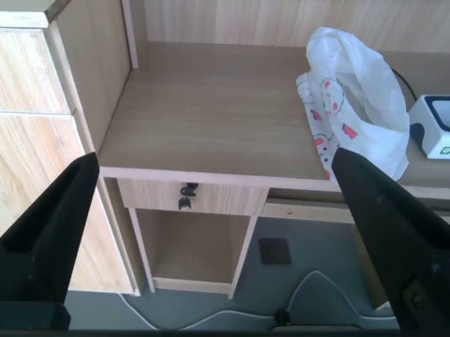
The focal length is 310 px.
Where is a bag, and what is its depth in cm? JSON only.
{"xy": [354, 94], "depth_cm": 56.1}
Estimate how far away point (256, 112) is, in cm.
58.2
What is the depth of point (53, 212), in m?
0.094
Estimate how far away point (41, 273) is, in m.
0.081
